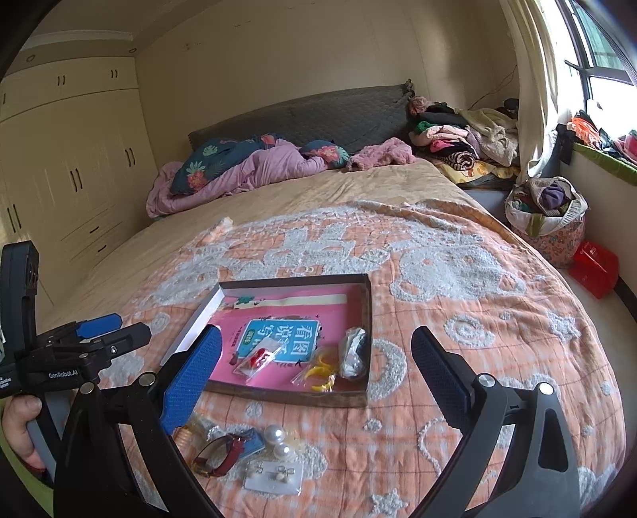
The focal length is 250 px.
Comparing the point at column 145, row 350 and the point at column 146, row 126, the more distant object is the point at column 146, row 126.
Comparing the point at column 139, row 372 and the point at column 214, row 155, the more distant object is the point at column 214, row 155.
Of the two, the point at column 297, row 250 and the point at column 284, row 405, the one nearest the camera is the point at column 284, row 405.
